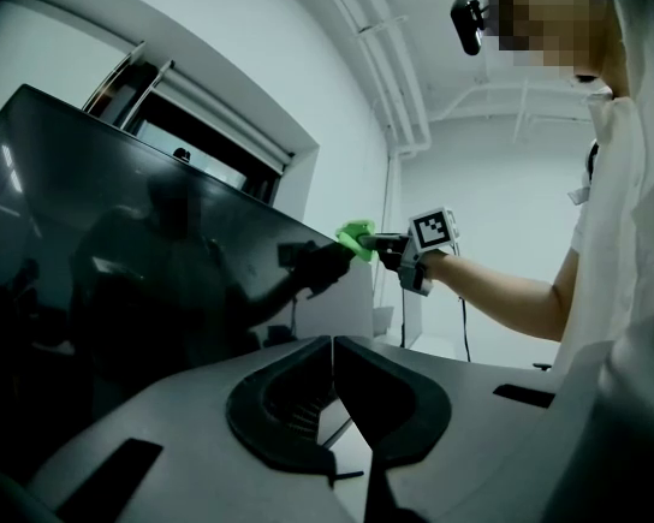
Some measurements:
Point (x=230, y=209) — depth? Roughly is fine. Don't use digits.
one hundred fifty-seven millimetres

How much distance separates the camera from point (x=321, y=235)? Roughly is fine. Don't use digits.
two hundred eighty-six millimetres

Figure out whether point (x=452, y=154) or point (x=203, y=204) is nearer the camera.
point (x=203, y=204)

